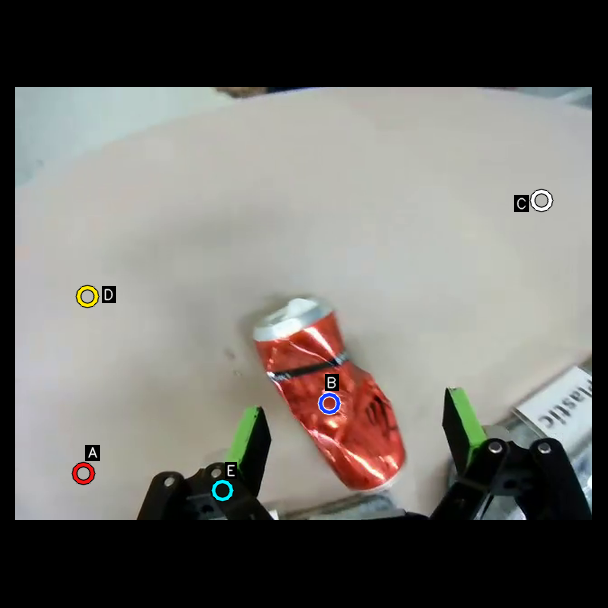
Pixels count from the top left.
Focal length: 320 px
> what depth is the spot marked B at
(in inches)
Around 7.1 inches.
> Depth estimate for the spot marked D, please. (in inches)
Around 7.3 inches.
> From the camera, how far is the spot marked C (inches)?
Around 9.8 inches.
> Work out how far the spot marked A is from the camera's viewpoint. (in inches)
Around 7.8 inches.
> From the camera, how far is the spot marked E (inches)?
Around 3.5 inches.
